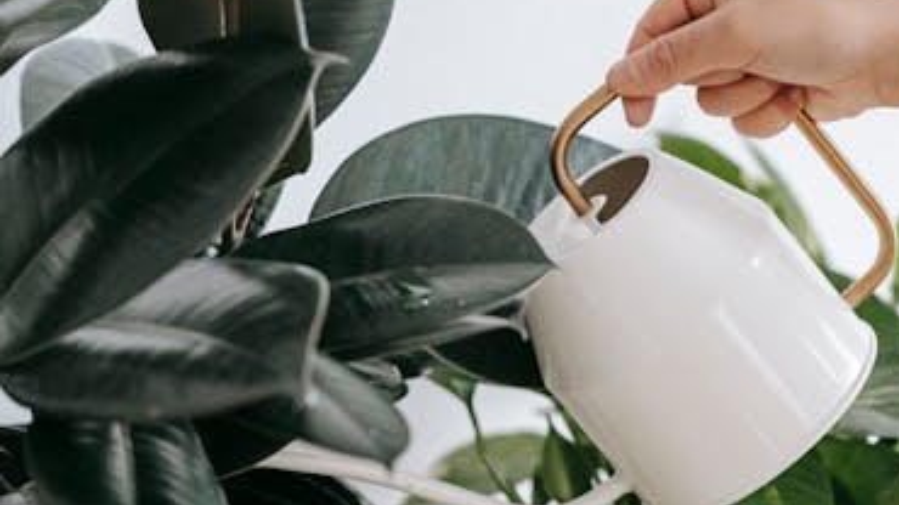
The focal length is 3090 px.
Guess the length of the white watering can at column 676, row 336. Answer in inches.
10.0 inches or so.
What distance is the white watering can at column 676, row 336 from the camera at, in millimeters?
Close to 1171 millimeters.
